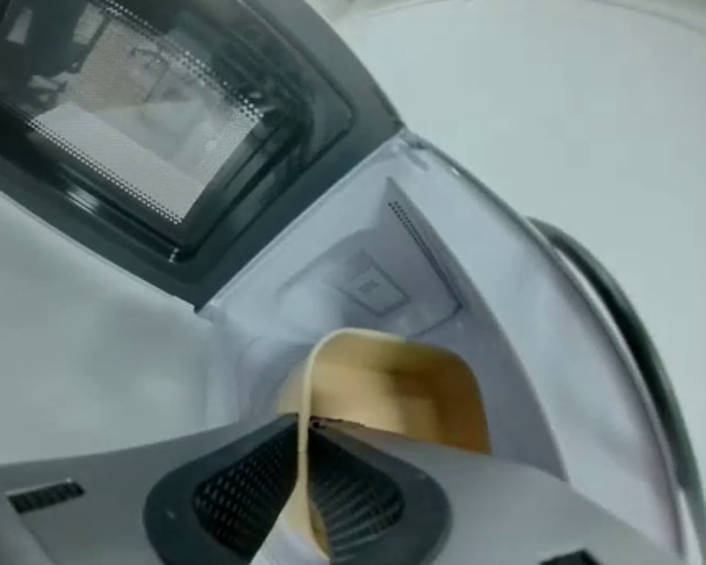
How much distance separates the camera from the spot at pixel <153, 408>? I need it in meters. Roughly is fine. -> 0.14 meters.
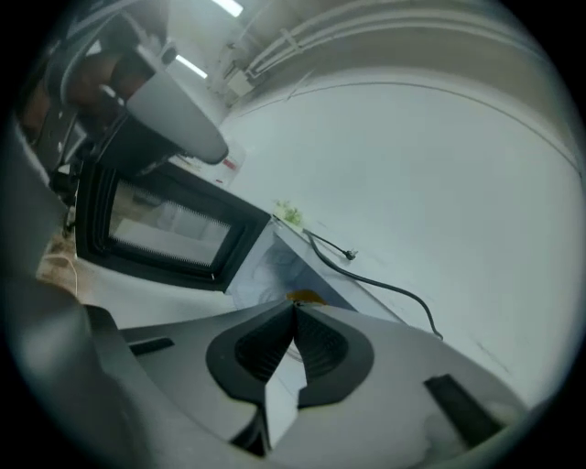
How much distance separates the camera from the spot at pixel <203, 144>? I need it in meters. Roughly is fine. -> 0.08 meters.
